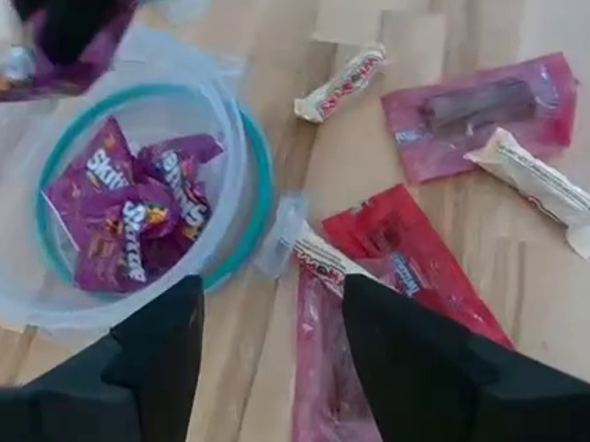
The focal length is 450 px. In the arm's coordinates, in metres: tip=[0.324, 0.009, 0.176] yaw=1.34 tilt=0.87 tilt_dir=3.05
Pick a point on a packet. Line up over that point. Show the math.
Packet: at (46, 62)
Where the gripper would land: (305, 396)
Offset right in the picture ≈ -0.092 m
Offset up in the picture ≈ 0.109 m
Picture right, in the arm's axes = (cos(yaw), sin(yaw)) = (cos(1.34), sin(1.34)) = (0.229, 0.973)
Picture up, in the arm's axes = (-sin(yaw), cos(yaw)) = (-0.973, 0.229)
Move = offset right × picture right + offset up × picture up = -0.092 × (0.229, 0.973) + 0.109 × (-0.973, 0.229) = (-0.127, -0.065) m
Goal = tip + move = (0.324, 0.009) + (-0.127, -0.065) = (0.197, -0.056) m
Length of the move = √((-0.127)² + (-0.065)²) = 0.143 m
Lined up before moving (within 0.02 m)? 0.143 ≥ 0.02, so no
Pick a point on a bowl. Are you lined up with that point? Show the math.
Bowl: at (255, 174)
Where the gripper would land: (305, 396)
Offset right in the picture ≈ -0.022 m
Offset up in the picture ≈ 0.130 m
Picture right, in the arm's axes = (cos(yaw), sin(yaw)) = (cos(1.34), sin(1.34)) = (0.229, 0.973)
Picture up, in the arm's axes = (-sin(yaw), cos(yaw)) = (-0.973, 0.229)
Move = offset right × picture right + offset up × picture up = -0.022 × (0.229, 0.973) + 0.130 × (-0.973, 0.229) = (-0.132, 0.008) m
Goal = tip + move = (0.324, 0.009) + (-0.132, 0.008) = (0.192, 0.017) m
Length of the move = √((-0.132)² + 0.008²) = 0.132 m
Lined up (within 0.02 m)? 0.132 ≥ 0.02, so no
